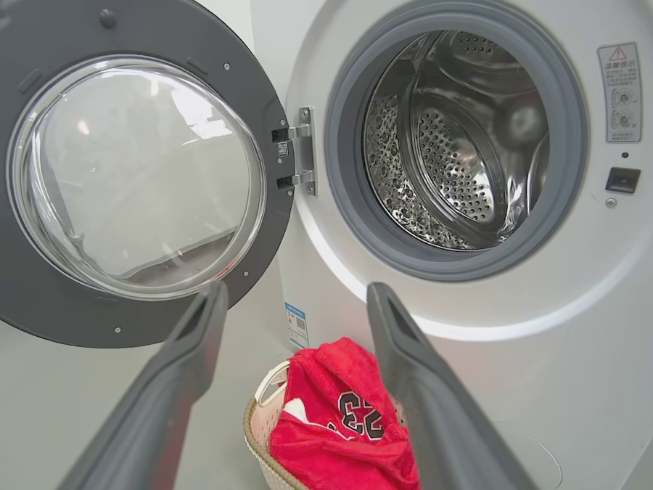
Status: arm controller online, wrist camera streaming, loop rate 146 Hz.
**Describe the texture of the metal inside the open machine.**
Shiny metal dotted with small holes

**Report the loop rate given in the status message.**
146 Hz

**longest dimension the grey warning label seen at (619, 92)**
8.2 cm

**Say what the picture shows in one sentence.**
A gripper's two fingers point toward an open front-loading washing machine with a basket of red clothing below it.

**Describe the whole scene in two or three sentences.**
A white front-loading washing machine stands with its round door swung open to the left, showing an empty metal drum. Below it, a basket holds a red garment with black numbers outlined in white. Two grey gripper fingers reach in from the bottom of the view.

